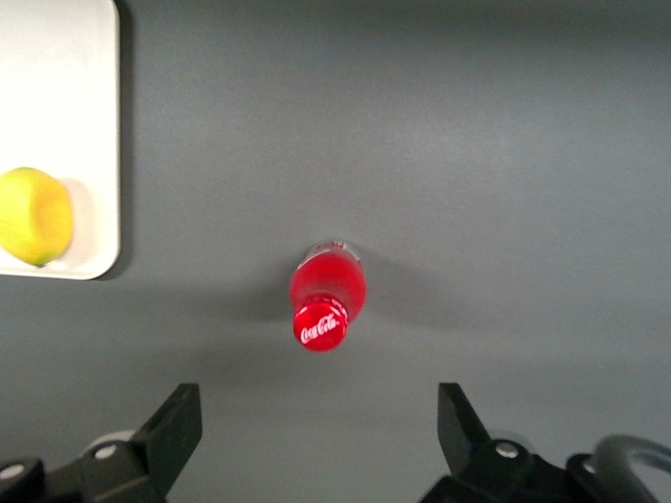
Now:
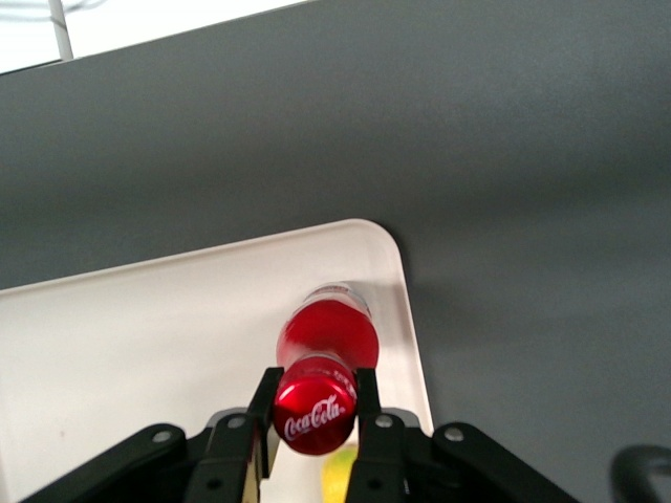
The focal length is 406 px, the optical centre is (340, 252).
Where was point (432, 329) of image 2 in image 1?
[135, 95]
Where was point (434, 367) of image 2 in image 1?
[130, 128]
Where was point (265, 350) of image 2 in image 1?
out of view
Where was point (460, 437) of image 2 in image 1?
on the gripper
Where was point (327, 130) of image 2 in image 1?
out of view
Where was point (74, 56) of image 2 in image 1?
out of view
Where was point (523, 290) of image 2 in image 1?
[218, 81]
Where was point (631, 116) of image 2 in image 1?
out of view
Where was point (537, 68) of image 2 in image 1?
out of view
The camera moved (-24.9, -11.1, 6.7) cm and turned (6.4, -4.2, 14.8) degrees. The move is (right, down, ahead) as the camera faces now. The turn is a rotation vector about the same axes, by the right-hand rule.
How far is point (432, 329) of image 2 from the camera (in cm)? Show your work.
Match in image 1: (135, 95)
Lens distortion: small
With the camera's turn undone = (135, 95) rotated by (-6.4, 4.2, -14.8) degrees = (151, 199)
Shift in x = 151 − 432 = -281 px
Pixels from centre = 151 − 340 = -189 px
Depth = (focal length × move right − pixels from centre × move ahead) ÷ shift = (406 × (-24.9) − (-189) × 6.7) ÷ (-281) = (-10109.4 − (-1266.3)) ÷ (-281) = -8843.1 ÷ (-281) = 31.5 cm
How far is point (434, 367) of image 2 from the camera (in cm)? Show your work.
Match in image 1: (130, 128)
Lens distortion: small
With the camera's turn undone = (130, 128) rotated by (-6.4, 4.2, -14.8) degrees = (152, 229)
Shift in x = 152 − 434 = -282 px
Pixels from centre = 152 − 340 = -188 px
Depth = (focal length × move right − pixels from centre × move ahead) ÷ shift = (406 × (-24.9) − (-188) × 6.7) ÷ (-282) = (-10109.4 − (-1259.6)) ÷ (-282) = -8849.8 ÷ (-282) = 31.4 cm
